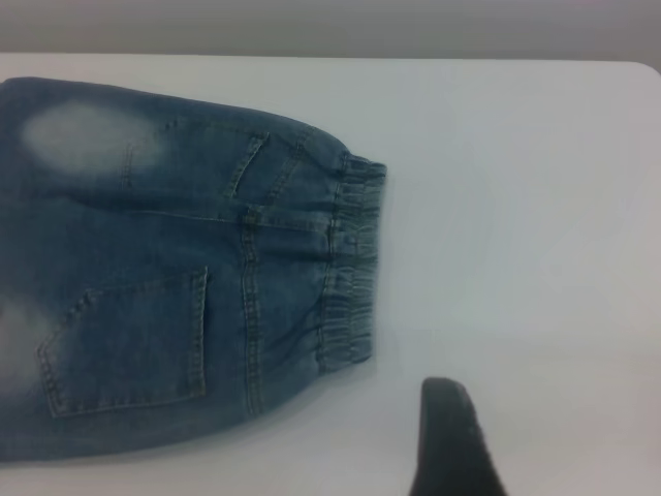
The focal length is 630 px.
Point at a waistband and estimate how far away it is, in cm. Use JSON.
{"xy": [347, 268], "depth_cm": 53.1}
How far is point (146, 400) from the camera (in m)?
0.467
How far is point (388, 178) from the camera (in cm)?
62.0
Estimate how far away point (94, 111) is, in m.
0.690
